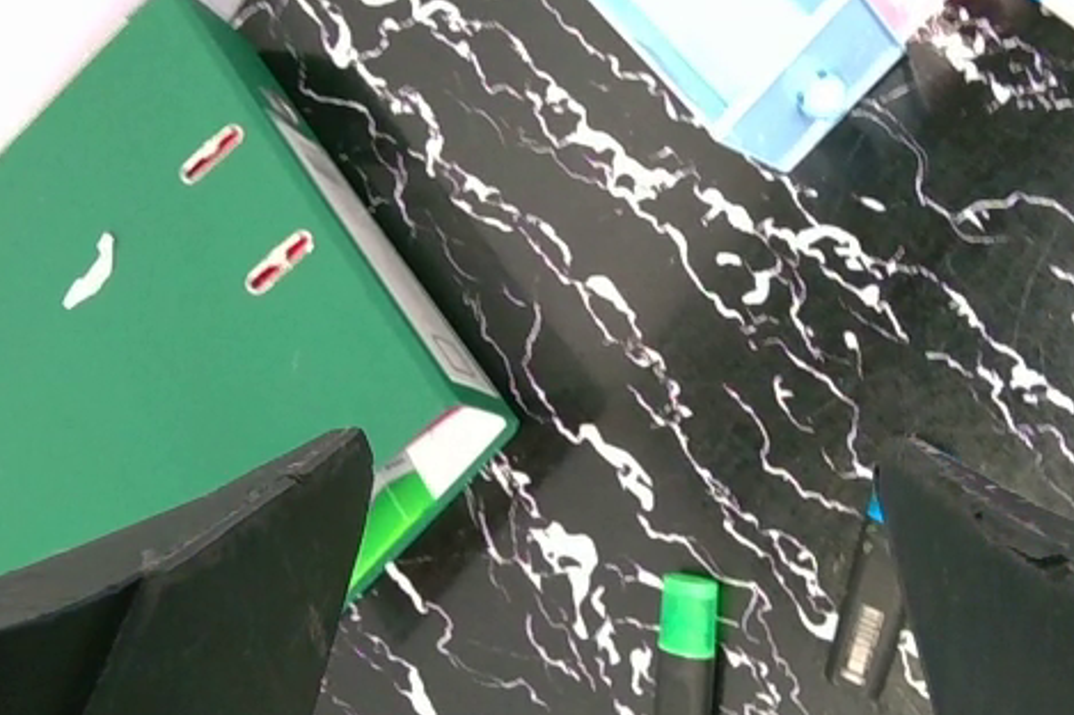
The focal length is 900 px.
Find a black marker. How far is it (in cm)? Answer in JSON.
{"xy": [869, 631], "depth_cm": 36.3}
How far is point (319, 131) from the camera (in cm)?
54.0
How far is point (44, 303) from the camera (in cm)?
47.2
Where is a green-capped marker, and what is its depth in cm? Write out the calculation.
Location: (690, 596)
Endpoints: (657, 691), (711, 695)
Span in pixels = √((711 - 657)² + (695 - 691)²) = 54 px
Real span ≈ 2.5 cm
Depth = focal length × real span / span in pixels = 900 × 2.5 / 54 = 41.7 cm
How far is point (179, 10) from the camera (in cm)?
49.1
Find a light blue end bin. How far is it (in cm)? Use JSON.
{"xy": [761, 35], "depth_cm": 40.9}
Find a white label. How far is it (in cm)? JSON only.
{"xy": [374, 246], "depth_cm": 45.4}
